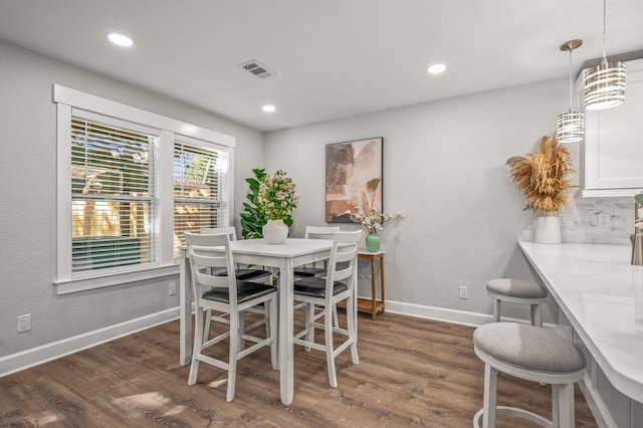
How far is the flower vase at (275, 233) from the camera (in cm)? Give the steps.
Edge pixels: (262, 231), (288, 231)
Physical size ≈ 22.3 cm
Apparent size = 288 - 262 = 26 px
Focal length ≈ 320 px
Distance from the camera = focal length × physical size / apparent size = 320 × 22.3 / 26 = 274.5 cm
